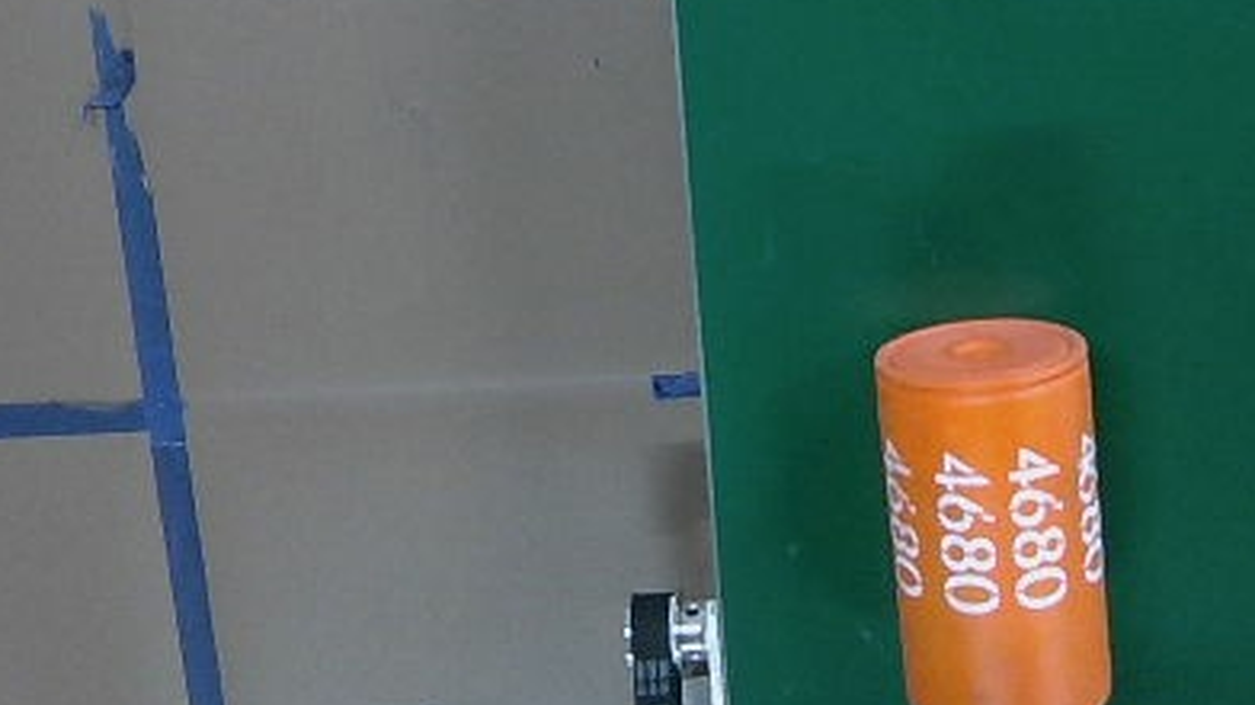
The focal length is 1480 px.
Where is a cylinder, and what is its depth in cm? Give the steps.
Location: (981, 398)
Edge pixels: (890, 540), (1100, 522)
Size in pixels = sqrt((1100 - 890)^2 + (540 - 522)^2) = 211 px
Actual size ≈ 4.6 cm
Depth = focal length * actual size / size in pixels = 1480 * 4.6 / 211 = 32.3 cm
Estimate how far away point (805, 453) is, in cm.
33.8
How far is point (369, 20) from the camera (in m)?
0.392
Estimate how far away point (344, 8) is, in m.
0.392
